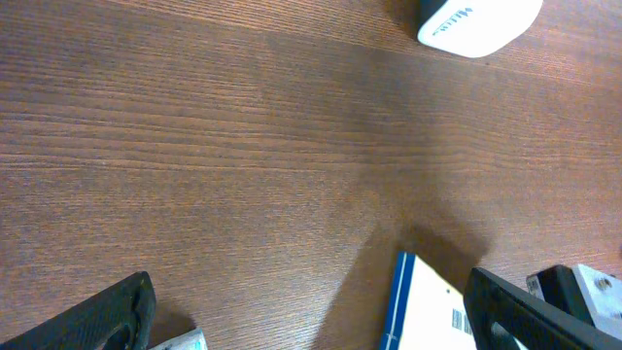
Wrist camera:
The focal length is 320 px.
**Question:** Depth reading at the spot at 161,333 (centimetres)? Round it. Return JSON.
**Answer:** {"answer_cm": 19}

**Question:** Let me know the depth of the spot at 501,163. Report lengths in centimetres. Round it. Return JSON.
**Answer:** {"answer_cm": 32}

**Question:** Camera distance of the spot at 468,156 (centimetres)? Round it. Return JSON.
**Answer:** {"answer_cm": 30}

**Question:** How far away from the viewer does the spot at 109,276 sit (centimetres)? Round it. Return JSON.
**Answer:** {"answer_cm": 19}

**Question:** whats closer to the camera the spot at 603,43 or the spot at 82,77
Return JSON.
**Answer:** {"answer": "spot at 82,77"}

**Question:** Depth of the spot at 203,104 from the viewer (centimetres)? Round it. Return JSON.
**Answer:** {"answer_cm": 21}

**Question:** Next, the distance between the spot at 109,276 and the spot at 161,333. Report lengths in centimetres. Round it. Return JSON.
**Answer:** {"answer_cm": 5}

